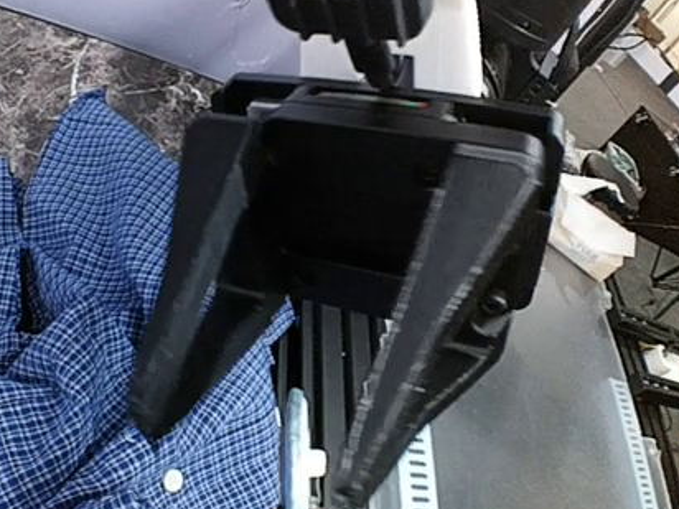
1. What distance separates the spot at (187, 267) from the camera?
approximately 4.9 in
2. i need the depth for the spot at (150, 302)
approximately 12.3 in
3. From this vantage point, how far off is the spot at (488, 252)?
approximately 4.5 in
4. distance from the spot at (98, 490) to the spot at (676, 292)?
approximately 146.1 in
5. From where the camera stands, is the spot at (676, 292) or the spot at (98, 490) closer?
the spot at (98, 490)
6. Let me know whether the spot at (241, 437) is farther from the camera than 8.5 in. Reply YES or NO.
YES
